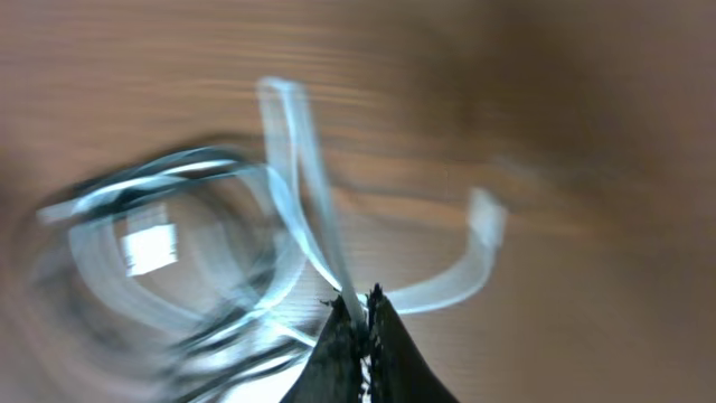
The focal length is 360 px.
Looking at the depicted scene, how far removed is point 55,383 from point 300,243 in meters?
0.206

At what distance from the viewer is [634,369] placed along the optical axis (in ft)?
0.764

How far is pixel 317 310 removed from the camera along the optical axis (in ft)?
0.811

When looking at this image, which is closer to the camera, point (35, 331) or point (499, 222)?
point (499, 222)

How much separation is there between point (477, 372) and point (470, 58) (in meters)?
0.209

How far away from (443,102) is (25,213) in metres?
0.310

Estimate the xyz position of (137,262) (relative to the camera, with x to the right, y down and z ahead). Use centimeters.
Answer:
(-15.5, 4.5, 25.6)

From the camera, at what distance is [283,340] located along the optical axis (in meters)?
0.248

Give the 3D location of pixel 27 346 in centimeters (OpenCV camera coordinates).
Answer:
(-23.7, 10.6, 26.1)

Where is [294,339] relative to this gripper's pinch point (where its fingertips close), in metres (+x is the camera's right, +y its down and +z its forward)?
(-0.041, 0.061, 0.153)

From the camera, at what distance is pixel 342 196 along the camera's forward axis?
0.247 meters

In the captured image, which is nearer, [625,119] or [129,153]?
[625,119]

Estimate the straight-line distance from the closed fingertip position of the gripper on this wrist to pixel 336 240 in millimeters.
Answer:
153

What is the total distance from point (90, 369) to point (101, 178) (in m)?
0.137

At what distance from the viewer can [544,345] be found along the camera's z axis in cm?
23.7

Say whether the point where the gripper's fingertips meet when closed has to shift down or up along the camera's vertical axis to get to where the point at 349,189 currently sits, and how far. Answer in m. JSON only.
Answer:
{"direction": "up", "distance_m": 0.042}

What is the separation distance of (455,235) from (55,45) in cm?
31.8

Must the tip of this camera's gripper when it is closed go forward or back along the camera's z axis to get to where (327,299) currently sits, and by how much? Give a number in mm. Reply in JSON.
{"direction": "forward", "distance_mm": 152}

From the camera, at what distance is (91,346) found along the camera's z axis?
0.844 ft

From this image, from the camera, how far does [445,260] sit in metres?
0.242

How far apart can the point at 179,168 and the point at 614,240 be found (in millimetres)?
298

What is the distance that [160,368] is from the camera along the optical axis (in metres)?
0.254

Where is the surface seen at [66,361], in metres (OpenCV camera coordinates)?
(-0.207, 0.116, 0.258)

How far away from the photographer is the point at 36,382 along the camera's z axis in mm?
260
